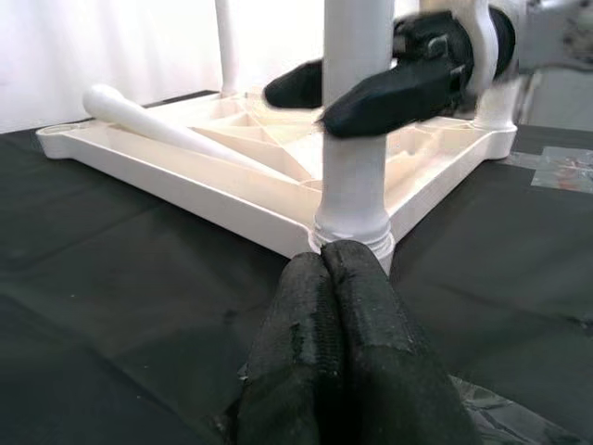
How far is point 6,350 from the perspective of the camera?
0.20 m

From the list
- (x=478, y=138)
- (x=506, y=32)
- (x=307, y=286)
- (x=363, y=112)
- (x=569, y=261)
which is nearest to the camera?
(x=307, y=286)

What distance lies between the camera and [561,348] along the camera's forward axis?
0.664 ft

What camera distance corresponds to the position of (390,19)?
0.18 meters

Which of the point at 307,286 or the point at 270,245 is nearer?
the point at 307,286

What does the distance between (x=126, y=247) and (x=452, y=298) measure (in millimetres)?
243

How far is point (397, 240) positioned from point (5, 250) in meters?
0.31

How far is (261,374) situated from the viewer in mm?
62

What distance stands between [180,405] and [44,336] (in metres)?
0.10

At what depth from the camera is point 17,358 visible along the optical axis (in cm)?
19.9

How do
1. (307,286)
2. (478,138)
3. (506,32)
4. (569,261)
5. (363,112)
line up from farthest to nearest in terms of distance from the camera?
1. (478,138)
2. (569,261)
3. (506,32)
4. (363,112)
5. (307,286)

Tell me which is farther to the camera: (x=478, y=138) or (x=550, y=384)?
(x=478, y=138)

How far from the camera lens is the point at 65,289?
252 mm

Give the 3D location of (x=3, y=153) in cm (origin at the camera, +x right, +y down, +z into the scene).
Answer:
(-42.0, -9.7, 52.8)

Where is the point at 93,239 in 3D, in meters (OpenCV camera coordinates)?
(-0.172, 0.014, 0.311)

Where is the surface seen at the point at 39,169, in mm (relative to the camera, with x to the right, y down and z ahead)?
(-321, -65, 459)

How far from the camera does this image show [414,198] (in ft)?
0.95

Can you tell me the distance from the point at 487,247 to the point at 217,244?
212mm

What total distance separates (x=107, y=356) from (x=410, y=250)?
0.704 feet

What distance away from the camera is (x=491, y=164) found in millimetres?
465

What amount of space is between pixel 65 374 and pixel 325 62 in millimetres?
205

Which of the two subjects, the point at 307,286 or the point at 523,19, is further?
the point at 523,19

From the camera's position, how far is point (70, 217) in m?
0.35
